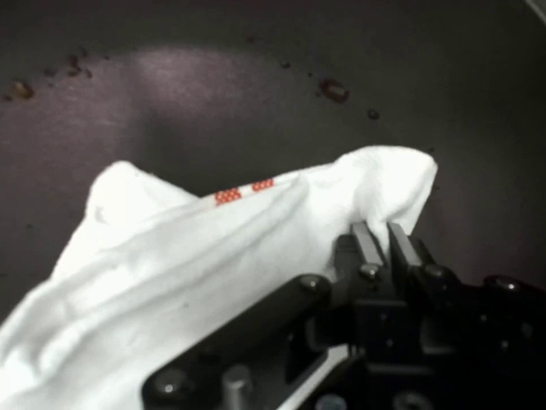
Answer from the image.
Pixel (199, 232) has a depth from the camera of 160 millimeters.
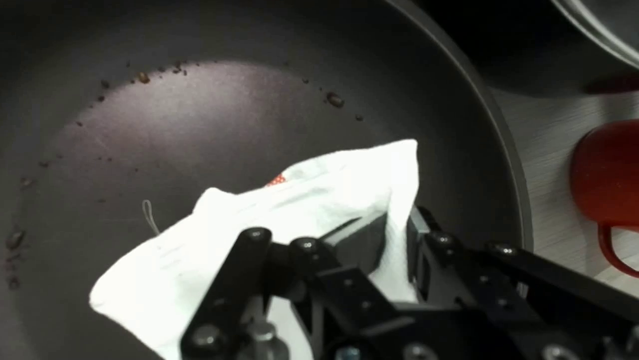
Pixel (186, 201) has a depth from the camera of 209 millimeters.
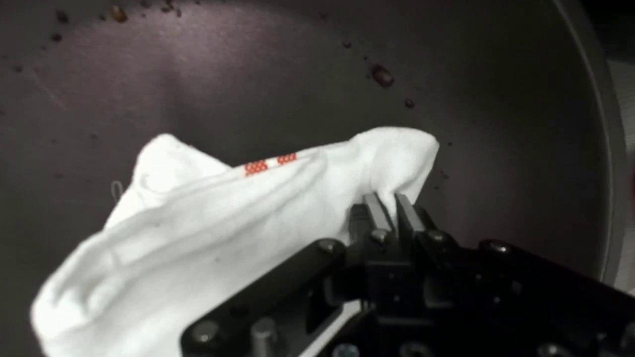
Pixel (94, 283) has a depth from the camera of 147 millimeters.
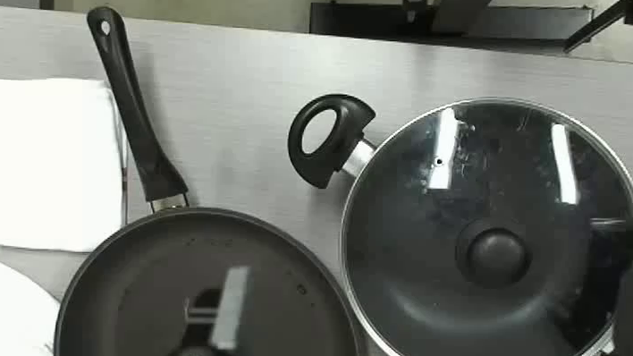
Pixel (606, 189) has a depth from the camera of 540 millimeters.
